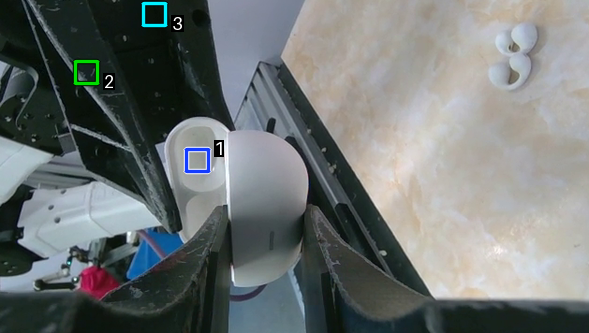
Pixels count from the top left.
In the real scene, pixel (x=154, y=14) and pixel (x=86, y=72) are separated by 5 cm, point to point.
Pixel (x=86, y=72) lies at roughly 15 cm from the camera.
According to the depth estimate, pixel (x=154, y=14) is 18 cm from the camera.
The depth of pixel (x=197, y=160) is 13 cm.
